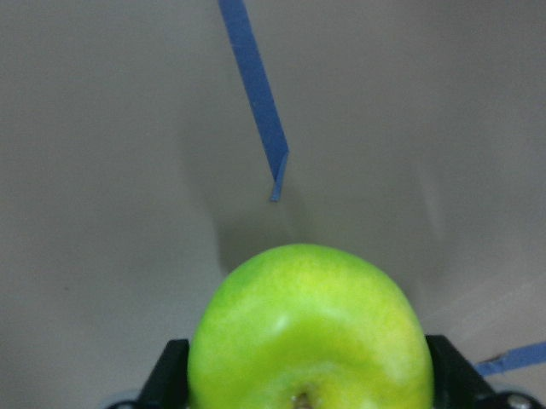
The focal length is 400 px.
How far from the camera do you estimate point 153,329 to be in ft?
0.61

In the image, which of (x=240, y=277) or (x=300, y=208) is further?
(x=300, y=208)

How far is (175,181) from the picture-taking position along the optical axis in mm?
172

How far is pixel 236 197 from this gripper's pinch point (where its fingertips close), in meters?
0.07

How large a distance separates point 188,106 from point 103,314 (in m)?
0.10

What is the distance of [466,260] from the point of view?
0.548 feet

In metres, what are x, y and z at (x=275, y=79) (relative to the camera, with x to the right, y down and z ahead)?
(0.000, -0.051, 0.161)

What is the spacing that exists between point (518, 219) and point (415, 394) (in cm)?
8.6

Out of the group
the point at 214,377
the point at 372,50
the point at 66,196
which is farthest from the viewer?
the point at 66,196

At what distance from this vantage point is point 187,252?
17.7cm

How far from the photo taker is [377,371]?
0.12 metres

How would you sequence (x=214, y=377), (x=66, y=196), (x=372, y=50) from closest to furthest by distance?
(x=214, y=377) → (x=372, y=50) → (x=66, y=196)

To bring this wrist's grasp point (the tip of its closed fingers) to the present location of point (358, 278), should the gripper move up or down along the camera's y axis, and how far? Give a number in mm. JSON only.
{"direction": "up", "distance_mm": 31}

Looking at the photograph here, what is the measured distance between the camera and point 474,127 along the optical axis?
158mm

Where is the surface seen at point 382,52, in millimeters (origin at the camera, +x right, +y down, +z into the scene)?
(42, -60, 156)

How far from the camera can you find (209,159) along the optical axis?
169 millimetres

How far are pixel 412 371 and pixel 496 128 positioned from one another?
0.325 feet

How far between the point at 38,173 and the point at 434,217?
0.570 feet

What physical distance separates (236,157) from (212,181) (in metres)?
0.01

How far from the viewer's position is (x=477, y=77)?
154 millimetres

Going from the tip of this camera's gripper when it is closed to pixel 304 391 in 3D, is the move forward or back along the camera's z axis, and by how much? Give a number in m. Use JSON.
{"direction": "back", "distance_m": 0.034}

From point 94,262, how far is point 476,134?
0.17 meters

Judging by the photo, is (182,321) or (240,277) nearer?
(240,277)

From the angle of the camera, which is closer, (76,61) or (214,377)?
(214,377)

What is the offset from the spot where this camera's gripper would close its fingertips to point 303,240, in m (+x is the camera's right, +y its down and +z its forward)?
(0.001, -0.042, 0.012)

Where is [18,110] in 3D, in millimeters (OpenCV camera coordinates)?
(-112, -41, 173)

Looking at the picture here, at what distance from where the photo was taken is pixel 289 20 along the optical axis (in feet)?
0.51
